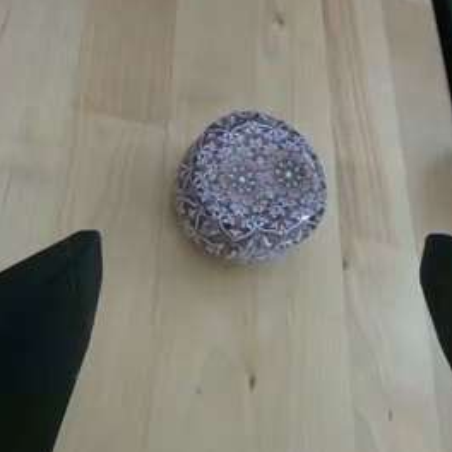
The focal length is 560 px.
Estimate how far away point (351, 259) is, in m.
0.283
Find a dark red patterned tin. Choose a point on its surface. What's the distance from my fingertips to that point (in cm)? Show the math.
Where the fingertips would meet: at (260, 256), depth ~ 11.0 cm
Dark red patterned tin: at (250, 185), depth ~ 23.1 cm
Forward = object depth - fingertip depth = 23.1 - 11.0 = 12.1 cm
Right of the fingertips ~ 0.7 cm
Down from the fingertips ~ -0.8 cm
Total distance = sqrt(forward**2 + right**2 + down**2) = sqrt(12.1**2 + 0.7**2 + (-0.8)**2) = 12.1 cm
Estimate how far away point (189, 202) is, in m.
0.232
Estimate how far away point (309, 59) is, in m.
0.330
